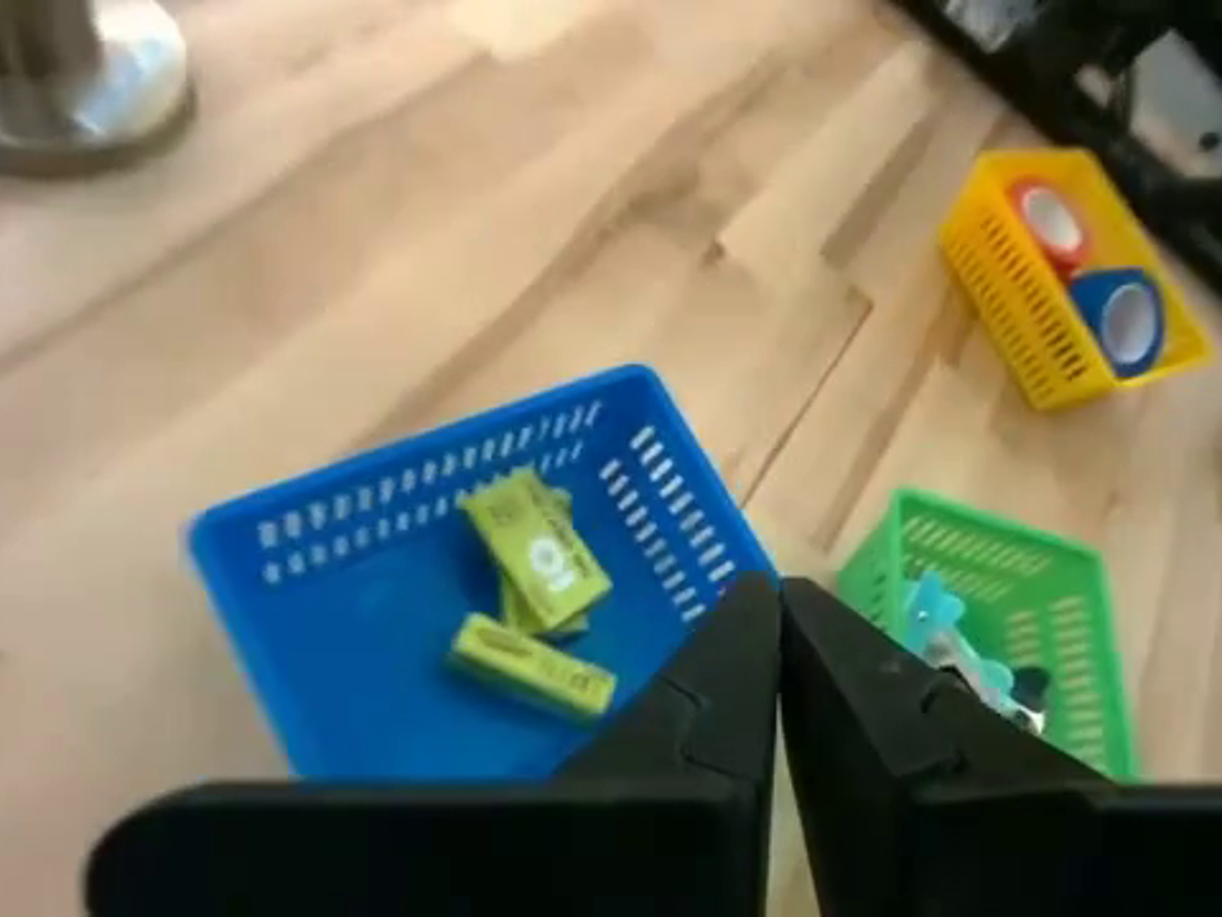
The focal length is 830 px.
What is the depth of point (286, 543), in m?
0.245
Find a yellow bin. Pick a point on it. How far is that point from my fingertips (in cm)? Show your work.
Where the fingertips would meet: at (778, 612), depth ~ 11.0 cm
Yellow bin: at (1057, 276), depth ~ 48.9 cm
Forward = object depth - fingertip depth = 48.9 - 11.0 = 37.9 cm
Right of the fingertips ~ 20.2 cm
Down from the fingertips ~ -13.3 cm
Straight-line distance = sqrt(forward**2 + right**2 + down**2) = sqrt(37.9**2 + 20.2**2 + (-13.3)**2) = 45.0 cm
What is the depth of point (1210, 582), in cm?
49.8
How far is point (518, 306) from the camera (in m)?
0.361
